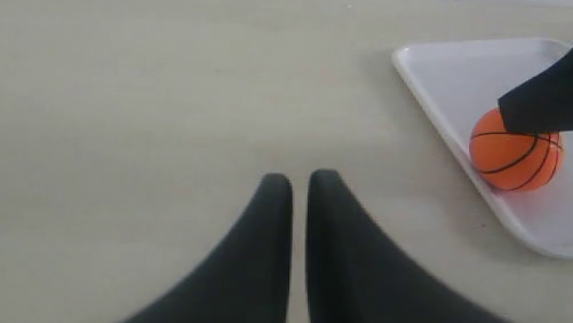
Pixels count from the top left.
[INFO] gripper tip distance to the orange ball: 30.4 cm
